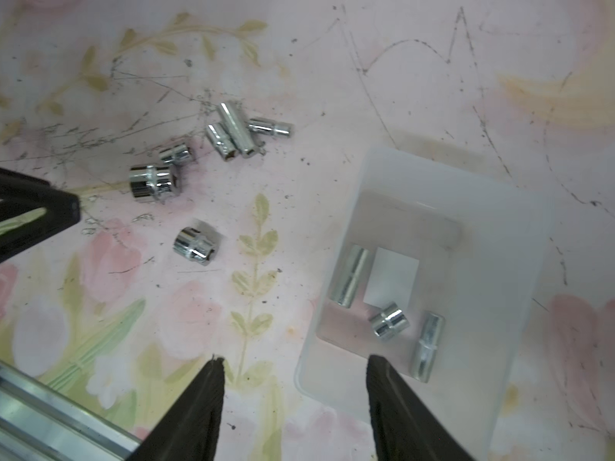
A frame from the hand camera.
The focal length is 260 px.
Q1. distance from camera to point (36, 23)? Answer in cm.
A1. Somewhere near 25.3cm.

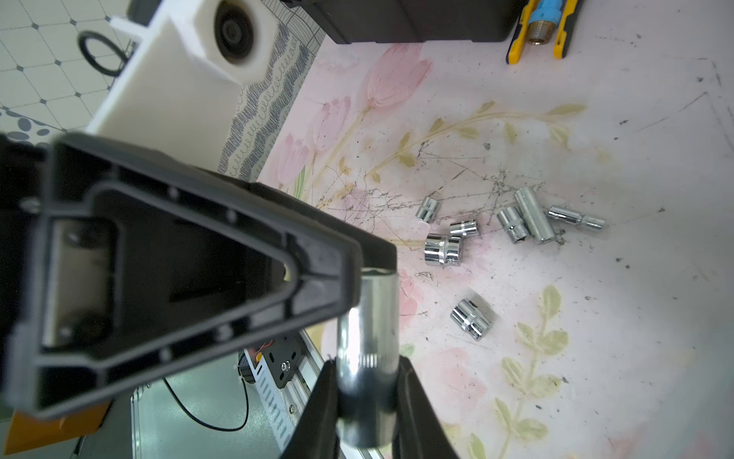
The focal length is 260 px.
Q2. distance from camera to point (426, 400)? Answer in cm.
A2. Somewhere near 7.4cm.

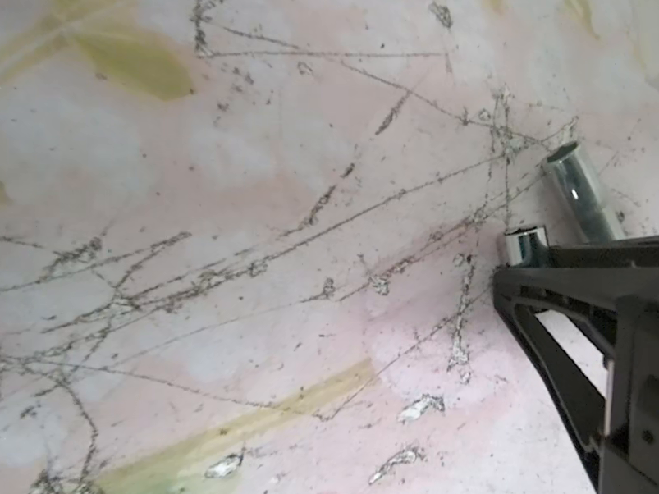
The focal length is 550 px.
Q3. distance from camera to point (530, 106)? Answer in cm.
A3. Somewhere near 20.1cm.

